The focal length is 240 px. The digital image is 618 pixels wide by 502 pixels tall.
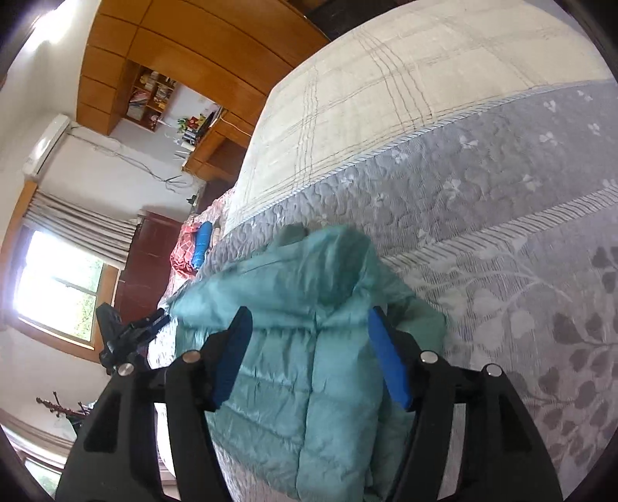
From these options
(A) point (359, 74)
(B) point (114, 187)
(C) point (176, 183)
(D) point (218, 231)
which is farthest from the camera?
(C) point (176, 183)

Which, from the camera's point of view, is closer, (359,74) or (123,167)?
(359,74)

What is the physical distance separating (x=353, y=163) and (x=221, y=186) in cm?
269.5

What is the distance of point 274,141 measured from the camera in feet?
1.75

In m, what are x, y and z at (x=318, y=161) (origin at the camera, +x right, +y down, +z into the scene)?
(0.022, -0.153, 0.367)

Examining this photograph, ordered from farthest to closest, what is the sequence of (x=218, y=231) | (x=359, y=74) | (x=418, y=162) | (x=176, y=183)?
(x=176, y=183)
(x=218, y=231)
(x=359, y=74)
(x=418, y=162)

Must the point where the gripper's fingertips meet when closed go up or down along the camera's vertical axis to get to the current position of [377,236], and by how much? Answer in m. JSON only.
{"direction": "up", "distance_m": 0.056}

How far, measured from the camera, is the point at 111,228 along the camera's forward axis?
1.83 meters

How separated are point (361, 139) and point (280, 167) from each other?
19.9cm

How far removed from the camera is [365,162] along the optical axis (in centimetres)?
28.8

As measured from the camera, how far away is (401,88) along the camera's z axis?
0.28 metres

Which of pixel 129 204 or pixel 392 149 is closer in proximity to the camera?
pixel 392 149

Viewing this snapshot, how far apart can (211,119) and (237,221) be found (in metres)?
2.35

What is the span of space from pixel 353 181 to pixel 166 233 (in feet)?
8.25

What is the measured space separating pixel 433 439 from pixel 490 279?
159 mm

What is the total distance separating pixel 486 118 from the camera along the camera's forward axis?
0.17 metres

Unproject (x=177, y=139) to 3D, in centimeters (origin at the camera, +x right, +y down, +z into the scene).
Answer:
(-170.3, -154.2, 253.4)

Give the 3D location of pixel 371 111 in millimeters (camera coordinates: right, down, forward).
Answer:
(106, -229, 317)

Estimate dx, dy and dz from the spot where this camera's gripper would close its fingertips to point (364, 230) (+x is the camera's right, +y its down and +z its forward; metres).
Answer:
(0.065, -0.064, 0.128)

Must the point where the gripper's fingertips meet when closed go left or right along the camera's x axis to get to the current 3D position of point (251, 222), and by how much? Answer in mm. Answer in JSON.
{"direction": "left", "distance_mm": 107}

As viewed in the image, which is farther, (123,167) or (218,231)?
(123,167)

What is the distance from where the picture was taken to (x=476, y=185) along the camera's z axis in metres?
0.17

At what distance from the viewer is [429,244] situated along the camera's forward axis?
197mm

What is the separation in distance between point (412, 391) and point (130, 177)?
3.13 meters

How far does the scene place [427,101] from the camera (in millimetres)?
243

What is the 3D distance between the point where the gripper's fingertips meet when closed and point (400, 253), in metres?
0.13

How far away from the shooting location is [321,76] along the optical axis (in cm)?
50.4
